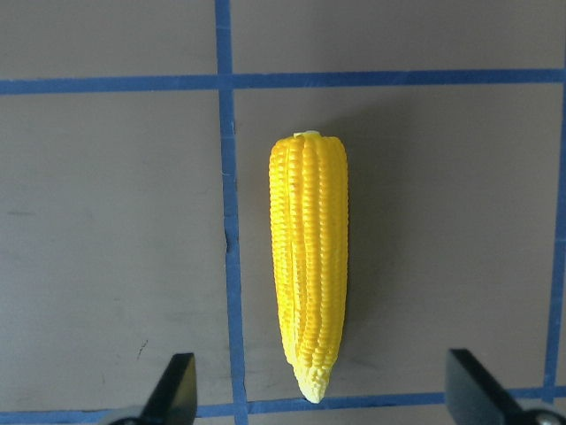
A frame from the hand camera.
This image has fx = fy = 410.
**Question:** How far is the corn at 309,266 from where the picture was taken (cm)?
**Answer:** 25.4

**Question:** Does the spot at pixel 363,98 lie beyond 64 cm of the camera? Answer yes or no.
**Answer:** no

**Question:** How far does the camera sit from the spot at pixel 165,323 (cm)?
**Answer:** 29.9

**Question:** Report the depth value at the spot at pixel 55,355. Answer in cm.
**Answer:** 30.0

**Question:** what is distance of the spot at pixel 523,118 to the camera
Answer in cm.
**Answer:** 28.7

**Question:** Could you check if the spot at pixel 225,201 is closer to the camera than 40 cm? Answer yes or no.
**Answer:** yes

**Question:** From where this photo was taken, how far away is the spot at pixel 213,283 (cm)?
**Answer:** 29.7

